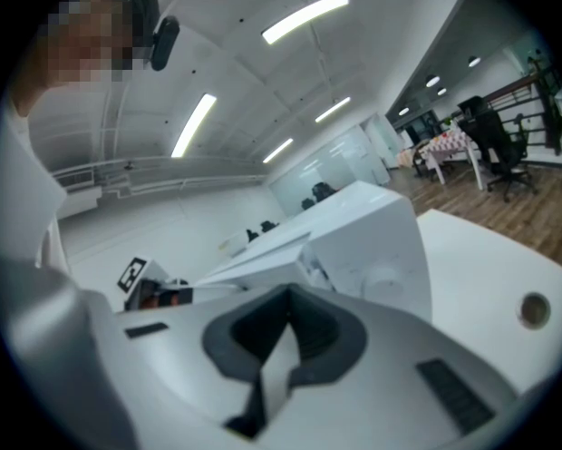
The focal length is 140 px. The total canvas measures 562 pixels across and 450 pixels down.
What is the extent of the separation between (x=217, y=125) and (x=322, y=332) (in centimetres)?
408.5

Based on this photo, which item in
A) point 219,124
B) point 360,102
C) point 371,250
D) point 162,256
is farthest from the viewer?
point 360,102

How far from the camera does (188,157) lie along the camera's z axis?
223.1cm

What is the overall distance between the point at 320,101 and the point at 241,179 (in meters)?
3.741

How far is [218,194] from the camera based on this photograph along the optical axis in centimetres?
384.3

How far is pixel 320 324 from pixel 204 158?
3464mm

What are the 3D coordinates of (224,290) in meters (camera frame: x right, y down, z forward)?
(-0.063, 0.073, 0.139)

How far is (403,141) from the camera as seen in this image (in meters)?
2.139

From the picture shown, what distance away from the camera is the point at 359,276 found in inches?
4.54

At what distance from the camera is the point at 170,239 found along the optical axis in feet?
8.006

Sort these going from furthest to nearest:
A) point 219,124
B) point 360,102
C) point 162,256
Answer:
point 360,102
point 219,124
point 162,256

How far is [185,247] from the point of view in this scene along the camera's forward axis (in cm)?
262.5

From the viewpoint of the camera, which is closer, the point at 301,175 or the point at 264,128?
the point at 264,128

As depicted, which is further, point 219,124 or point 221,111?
point 219,124

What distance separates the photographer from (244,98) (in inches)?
94.78

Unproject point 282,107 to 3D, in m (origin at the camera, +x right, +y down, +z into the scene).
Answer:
(0.004, -3.525, 3.308)

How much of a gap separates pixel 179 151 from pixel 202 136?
1.506 meters

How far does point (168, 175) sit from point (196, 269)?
217.8 cm

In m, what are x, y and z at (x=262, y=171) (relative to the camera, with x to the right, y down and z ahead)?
(-0.810, -2.306, 5.567)

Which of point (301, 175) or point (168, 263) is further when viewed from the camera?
point (301, 175)

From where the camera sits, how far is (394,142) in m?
3.468

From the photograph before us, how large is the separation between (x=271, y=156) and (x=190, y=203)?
2851 mm

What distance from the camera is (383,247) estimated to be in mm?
98
